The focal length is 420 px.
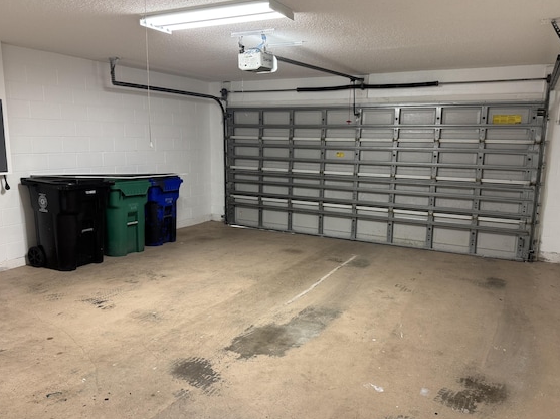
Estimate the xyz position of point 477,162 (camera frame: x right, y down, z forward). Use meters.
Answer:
(2.75, -0.66, 5.85)

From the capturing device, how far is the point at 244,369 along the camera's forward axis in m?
2.88

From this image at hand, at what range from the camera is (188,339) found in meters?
3.32

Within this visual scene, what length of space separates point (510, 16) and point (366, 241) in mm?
3959

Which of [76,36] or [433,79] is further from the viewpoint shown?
[433,79]

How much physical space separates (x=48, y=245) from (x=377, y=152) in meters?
4.66

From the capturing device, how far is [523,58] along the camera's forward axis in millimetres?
5038

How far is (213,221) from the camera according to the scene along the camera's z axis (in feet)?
26.9

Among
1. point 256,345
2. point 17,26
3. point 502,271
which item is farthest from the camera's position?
point 502,271

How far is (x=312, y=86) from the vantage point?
22.8ft

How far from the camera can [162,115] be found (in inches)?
278

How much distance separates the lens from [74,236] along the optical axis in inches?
196

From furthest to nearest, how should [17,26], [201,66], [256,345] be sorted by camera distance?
[201,66] → [17,26] → [256,345]

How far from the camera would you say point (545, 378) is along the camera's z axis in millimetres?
2784

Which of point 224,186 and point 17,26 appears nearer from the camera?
point 17,26

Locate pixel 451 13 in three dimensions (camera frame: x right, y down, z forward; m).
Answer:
(1.37, -1.56, 3.36)

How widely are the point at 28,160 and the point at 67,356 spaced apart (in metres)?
3.12

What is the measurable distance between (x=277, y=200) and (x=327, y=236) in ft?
3.65

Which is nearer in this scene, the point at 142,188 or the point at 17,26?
the point at 17,26

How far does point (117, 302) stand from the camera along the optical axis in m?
4.06

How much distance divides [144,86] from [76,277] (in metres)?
3.10

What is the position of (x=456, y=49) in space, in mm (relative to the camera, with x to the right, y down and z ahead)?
(1951, -1761, 4631)

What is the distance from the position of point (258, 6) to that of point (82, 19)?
5.64 feet
